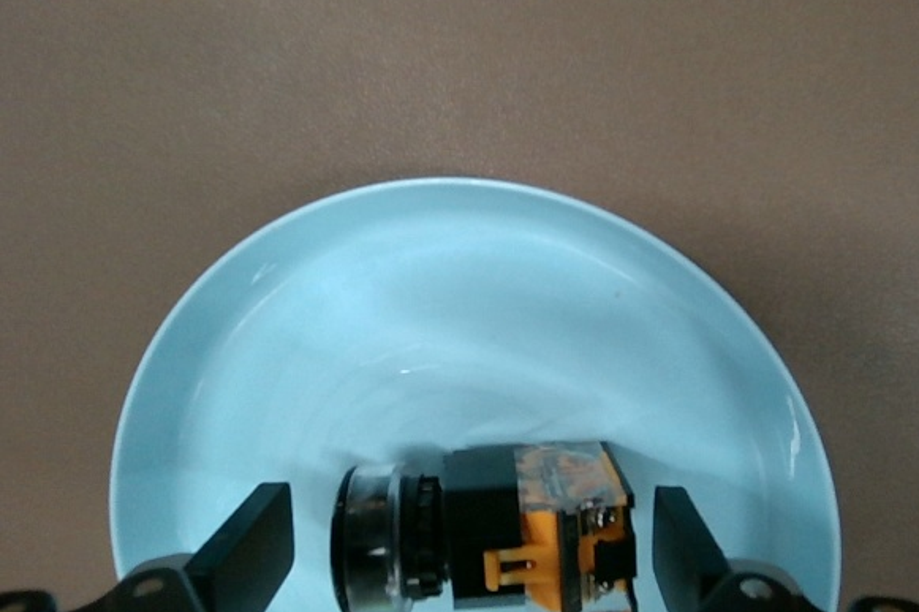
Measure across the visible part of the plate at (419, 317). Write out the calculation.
Real span: about 17.0 cm
Opposite edges: (121, 419), (812, 419)
Apparent span = 812 - 121 = 691 px
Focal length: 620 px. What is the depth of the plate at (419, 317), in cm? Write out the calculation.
Distance from the camera = focal length * real span / apparent span = 620 * 17.0 / 691 = 15.3 cm
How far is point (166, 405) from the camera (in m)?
0.161
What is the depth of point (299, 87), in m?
0.161
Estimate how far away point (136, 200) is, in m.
0.170
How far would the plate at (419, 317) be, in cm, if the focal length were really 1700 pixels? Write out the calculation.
Distance from the camera = focal length * real span / apparent span = 1700 * 17.0 / 691 = 41.8 cm
